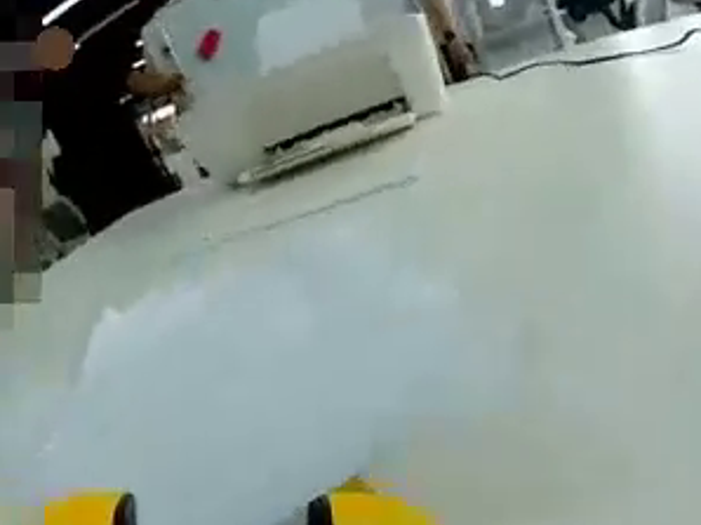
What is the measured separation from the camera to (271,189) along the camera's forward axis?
645 mm

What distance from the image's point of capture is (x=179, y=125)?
0.705 m

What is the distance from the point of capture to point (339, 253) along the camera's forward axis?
33.5 centimetres

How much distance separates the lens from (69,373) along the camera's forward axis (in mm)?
306

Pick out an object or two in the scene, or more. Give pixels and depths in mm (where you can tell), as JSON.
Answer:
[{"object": "white table", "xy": [690, 262]}, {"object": "white printer-like machine", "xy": [290, 74], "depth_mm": 686}]

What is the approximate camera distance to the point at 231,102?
0.703 meters

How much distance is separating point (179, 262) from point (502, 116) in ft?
1.281

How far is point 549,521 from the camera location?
104 millimetres

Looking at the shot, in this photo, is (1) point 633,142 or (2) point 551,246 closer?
(2) point 551,246

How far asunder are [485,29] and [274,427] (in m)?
2.519

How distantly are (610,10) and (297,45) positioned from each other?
2570 mm

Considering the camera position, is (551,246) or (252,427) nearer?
(252,427)

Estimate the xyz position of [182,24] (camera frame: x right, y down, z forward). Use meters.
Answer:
(-0.418, -0.646, 1.163)

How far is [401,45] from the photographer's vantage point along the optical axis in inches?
25.60

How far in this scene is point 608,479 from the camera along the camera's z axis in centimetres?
10.7

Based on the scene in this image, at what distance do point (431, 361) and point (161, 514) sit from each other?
0.115 m

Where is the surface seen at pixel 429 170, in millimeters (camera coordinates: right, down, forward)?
(74, -82, 442)
